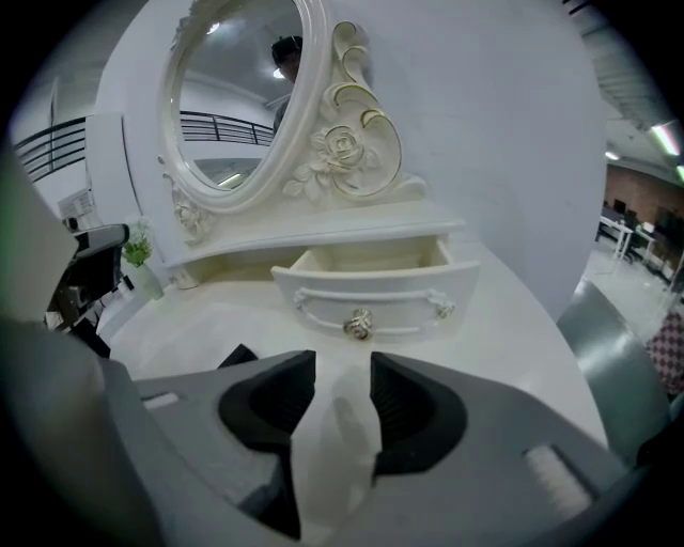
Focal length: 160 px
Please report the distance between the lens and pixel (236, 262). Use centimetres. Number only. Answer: 39.4
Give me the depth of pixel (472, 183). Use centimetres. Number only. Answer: 21.7
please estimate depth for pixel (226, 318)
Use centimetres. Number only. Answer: 22.3
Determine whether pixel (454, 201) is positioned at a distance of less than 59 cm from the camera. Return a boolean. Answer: true
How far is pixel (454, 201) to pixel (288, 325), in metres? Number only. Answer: 0.342
